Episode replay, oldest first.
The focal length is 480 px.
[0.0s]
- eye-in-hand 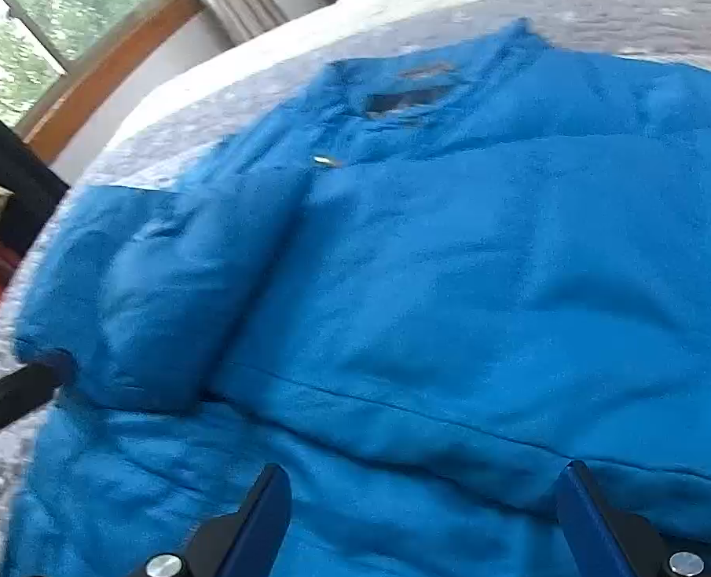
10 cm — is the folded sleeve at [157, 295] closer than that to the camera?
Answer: No.
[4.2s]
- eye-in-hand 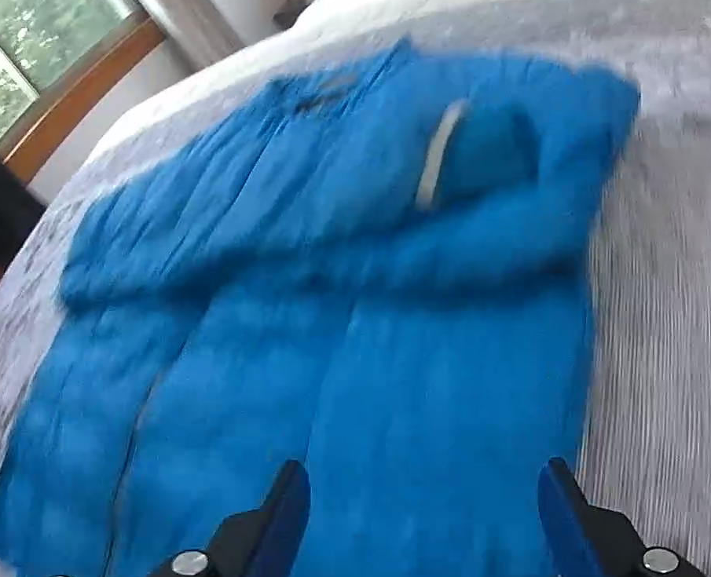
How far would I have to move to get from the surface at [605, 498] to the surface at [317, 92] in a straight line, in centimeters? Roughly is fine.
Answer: 42
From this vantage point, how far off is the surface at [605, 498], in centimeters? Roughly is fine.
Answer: 15
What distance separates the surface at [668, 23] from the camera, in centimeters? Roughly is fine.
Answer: 31
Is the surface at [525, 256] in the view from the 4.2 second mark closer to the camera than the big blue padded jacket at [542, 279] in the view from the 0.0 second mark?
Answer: No.
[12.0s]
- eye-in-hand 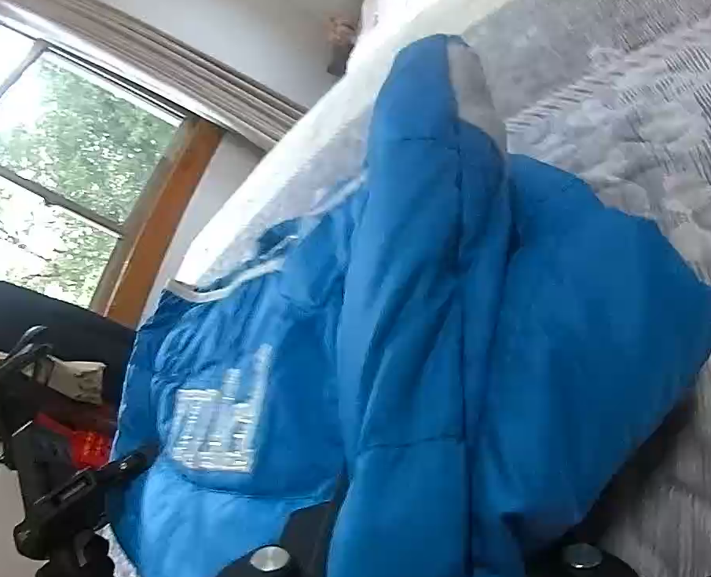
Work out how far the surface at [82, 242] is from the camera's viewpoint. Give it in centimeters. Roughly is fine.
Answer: 178
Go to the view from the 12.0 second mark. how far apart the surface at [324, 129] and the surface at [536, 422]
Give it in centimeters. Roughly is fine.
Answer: 51
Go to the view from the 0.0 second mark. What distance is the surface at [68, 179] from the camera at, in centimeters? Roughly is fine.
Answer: 150
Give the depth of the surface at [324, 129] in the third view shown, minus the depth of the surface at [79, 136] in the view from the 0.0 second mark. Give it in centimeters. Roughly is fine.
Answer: -98
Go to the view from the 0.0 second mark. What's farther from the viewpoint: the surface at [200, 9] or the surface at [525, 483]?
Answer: surface at [200, 9]
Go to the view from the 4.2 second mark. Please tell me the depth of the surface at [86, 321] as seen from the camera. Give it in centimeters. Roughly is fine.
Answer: 38
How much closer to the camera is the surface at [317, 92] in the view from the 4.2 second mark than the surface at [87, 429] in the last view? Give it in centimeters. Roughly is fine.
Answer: 85
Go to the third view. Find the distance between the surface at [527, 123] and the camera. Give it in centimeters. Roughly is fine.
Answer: 22
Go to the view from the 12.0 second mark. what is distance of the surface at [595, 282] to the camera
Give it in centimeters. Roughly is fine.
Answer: 9
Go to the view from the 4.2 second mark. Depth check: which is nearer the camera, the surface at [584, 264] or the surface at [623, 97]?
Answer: surface at [584, 264]
